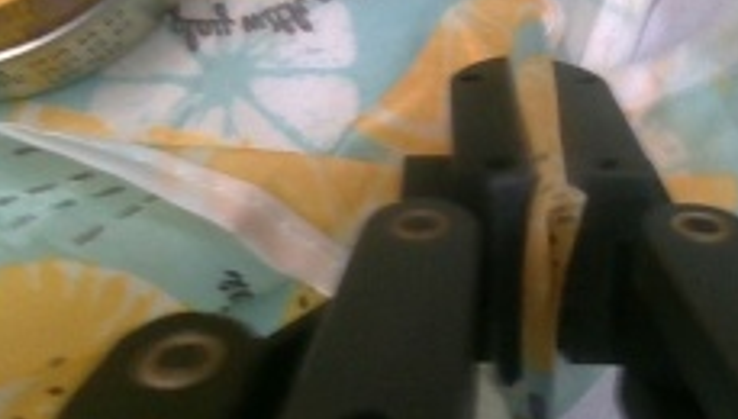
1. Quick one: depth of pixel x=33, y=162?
10.7 centimetres
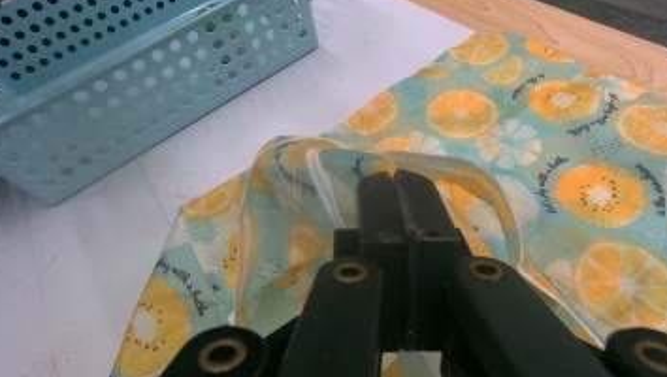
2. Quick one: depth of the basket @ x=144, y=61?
30.2 centimetres
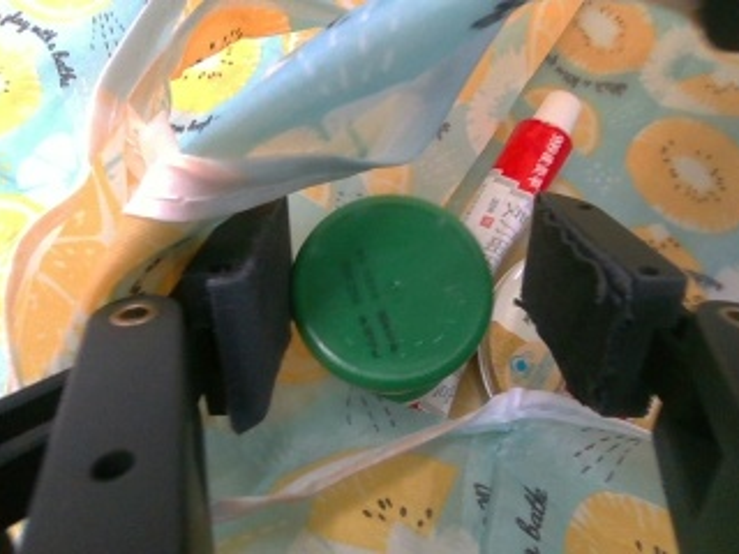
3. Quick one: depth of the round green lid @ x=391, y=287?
9.4 centimetres
